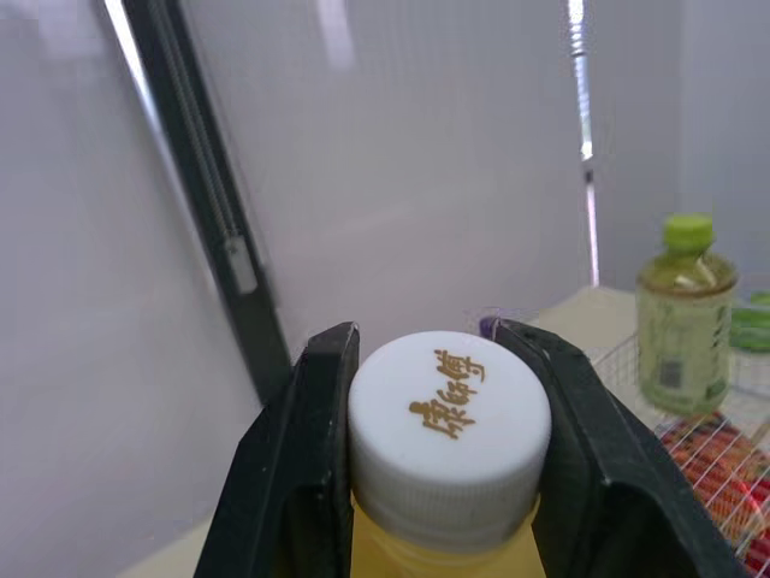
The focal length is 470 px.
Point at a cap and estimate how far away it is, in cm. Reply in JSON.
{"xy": [450, 412], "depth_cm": 7.0}
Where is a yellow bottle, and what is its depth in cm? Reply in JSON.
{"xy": [686, 285], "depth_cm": 33.5}
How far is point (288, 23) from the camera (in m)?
0.593
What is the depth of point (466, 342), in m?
0.083
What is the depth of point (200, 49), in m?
0.531
